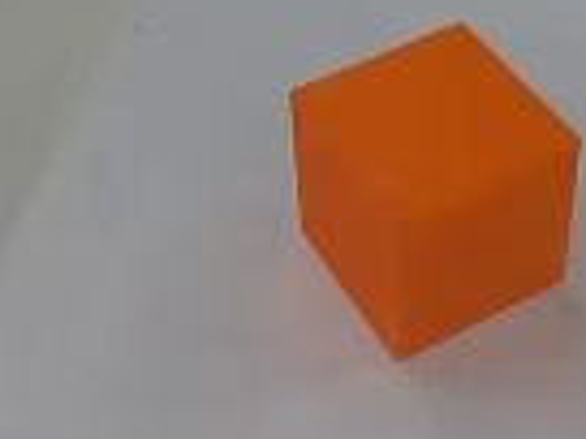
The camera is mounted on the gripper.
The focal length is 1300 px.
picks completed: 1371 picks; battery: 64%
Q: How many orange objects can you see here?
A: Just one
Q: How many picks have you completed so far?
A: I have completed 1371 picks so far.
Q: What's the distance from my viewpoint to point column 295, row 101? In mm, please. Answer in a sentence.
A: Point column 295, row 101 sits 310 mm from the camera.
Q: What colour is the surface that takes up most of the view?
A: Light grey
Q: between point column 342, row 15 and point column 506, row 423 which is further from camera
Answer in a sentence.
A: Seen from the camera, of point column 342, row 15 and point column 506, row 423 the further one is point column 342, row 15.
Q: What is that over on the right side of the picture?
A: A plain cube
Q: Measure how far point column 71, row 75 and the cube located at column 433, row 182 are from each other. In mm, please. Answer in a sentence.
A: The 3D distance between point column 71, row 75 and the cube located at column 433, row 182 comes to 406 mm.
